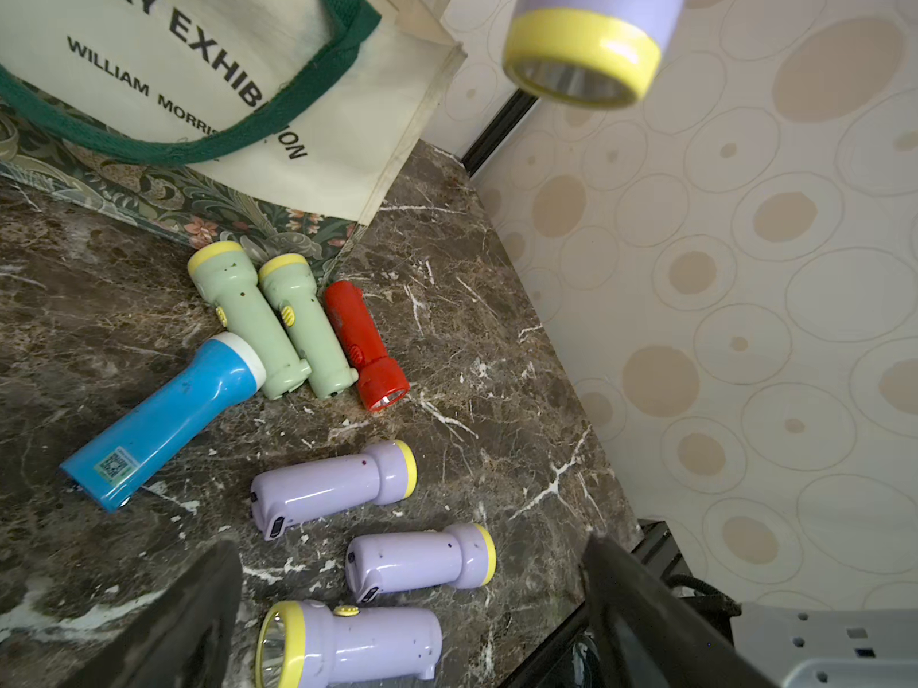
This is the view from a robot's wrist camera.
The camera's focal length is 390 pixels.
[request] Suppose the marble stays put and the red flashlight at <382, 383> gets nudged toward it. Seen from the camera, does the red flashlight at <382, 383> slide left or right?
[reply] Left.
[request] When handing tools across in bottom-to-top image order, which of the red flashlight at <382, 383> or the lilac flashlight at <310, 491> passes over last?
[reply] The red flashlight.
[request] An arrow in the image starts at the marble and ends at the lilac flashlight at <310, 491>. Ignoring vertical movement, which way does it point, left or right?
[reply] Right.
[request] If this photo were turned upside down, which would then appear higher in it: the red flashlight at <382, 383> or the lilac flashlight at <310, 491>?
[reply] The lilac flashlight.
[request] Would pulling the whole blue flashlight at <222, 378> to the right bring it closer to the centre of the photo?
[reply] Yes.
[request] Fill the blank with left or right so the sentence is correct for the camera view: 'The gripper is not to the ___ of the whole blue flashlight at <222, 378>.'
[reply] Left.
